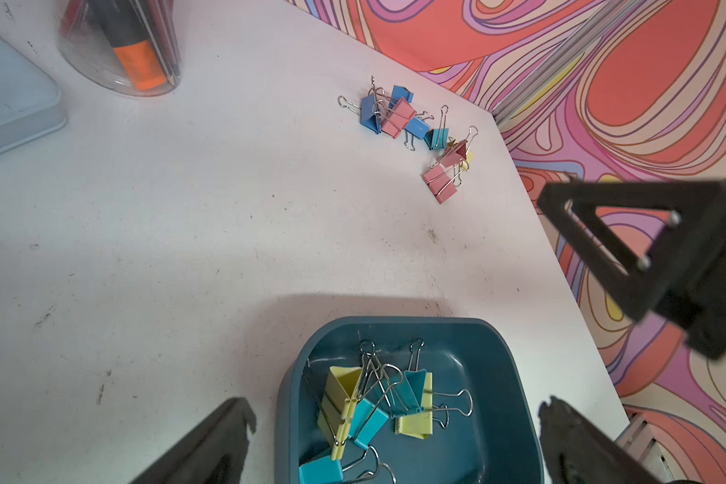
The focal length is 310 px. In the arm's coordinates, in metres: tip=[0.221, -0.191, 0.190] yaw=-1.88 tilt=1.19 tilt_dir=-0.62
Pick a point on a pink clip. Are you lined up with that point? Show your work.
Pink clip: pixel (401, 113)
Spot straight below the gripper: (238, 450)
Gap right in the image ≈ 0.113 m
Gap up in the image ≈ 0.402 m
Image right, in the arm's axes = (cos(yaw), sin(yaw)) = (cos(-1.88), sin(-1.88)) = (-0.304, -0.953)
Image up, in the arm's axes = (-sin(yaw), cos(yaw)) = (0.953, -0.304)
Move = gap right × image right + gap up × image up = 0.113 × (-0.304, -0.953) + 0.402 × (0.953, -0.304) = (0.349, -0.230) m
Goal = tip + move = (0.221, -0.191) + (0.349, -0.230) = (0.570, -0.421) m
Length of the move = √(0.349² + (-0.230)²) = 0.418 m
Lined up (within 0.02 m)? 0.418 ≥ 0.02, so no
